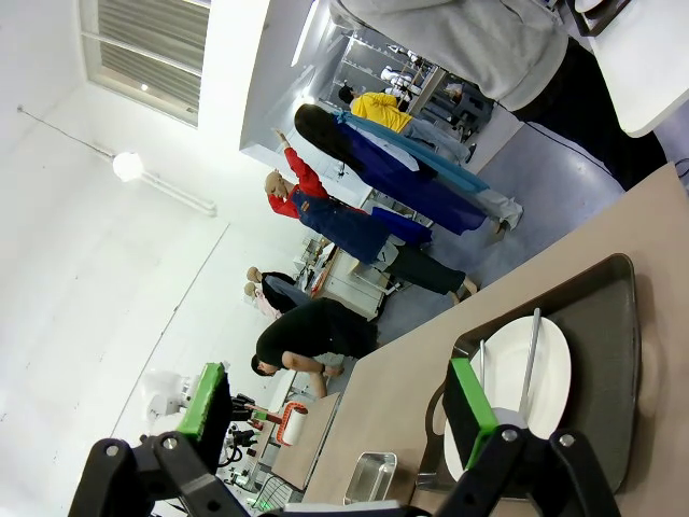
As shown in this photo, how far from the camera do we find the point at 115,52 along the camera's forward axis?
11.937 ft

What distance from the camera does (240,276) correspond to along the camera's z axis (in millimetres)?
5300

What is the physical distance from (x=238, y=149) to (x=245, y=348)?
2545 millimetres

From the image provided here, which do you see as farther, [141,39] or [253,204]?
[253,204]

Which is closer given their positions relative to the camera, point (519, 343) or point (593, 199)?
point (519, 343)

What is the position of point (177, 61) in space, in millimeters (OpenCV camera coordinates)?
(-1884, -2265, 3665)

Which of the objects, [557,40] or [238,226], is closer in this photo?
[557,40]

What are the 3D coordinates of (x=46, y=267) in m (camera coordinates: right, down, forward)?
(-3.717, 0.026, 3.852)

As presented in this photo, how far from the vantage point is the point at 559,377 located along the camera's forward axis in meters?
0.410

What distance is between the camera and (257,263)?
5.509 m

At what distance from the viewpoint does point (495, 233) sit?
2.623m

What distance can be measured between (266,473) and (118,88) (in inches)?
192.34

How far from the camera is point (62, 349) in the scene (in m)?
3.684

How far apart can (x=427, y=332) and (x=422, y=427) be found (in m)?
0.263

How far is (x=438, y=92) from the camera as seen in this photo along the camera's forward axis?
14.683ft

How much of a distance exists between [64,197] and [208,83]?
102.01 inches

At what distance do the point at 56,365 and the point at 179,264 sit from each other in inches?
83.31

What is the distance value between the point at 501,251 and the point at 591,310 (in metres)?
2.126

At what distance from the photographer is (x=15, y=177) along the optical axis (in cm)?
342.6

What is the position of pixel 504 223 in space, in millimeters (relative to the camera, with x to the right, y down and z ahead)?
(1078, -286, 2513)

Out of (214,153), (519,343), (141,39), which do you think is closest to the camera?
(519,343)

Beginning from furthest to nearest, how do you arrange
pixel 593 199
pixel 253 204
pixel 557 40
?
pixel 253 204 > pixel 593 199 > pixel 557 40

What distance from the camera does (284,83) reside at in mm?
4419
